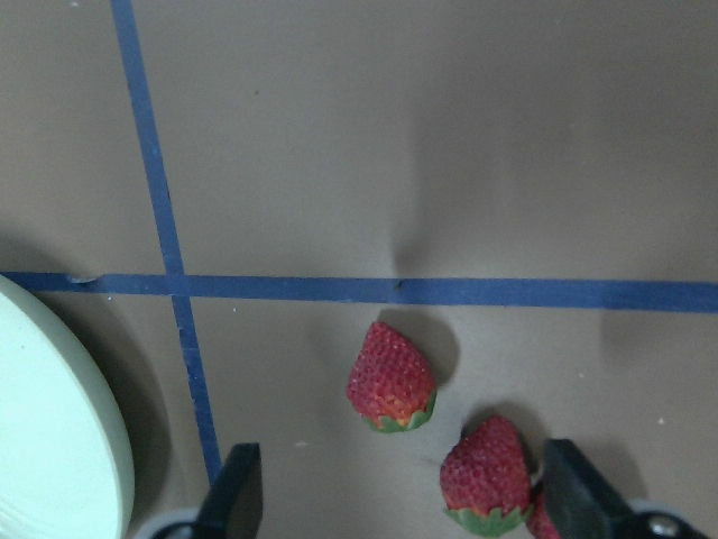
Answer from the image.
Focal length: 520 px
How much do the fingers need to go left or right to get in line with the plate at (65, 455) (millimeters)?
Left: 172 mm.
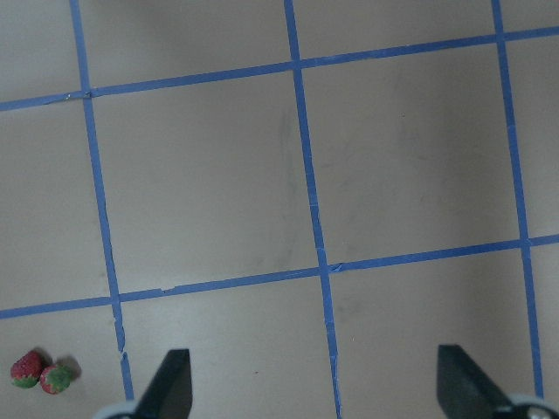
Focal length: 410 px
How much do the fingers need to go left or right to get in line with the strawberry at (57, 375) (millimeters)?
Left: 264 mm.
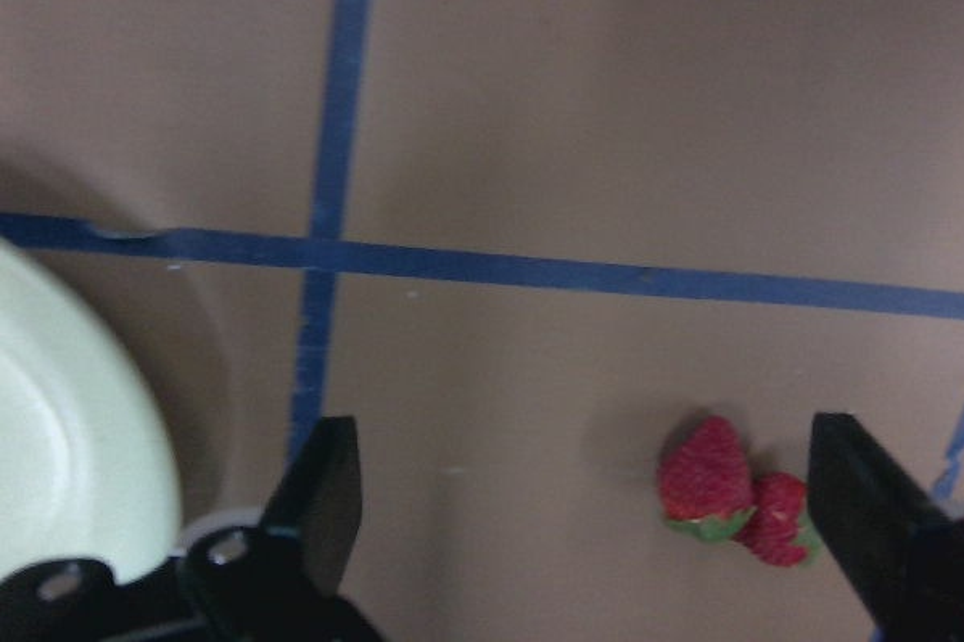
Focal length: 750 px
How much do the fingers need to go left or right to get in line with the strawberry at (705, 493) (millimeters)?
Right: 44 mm.
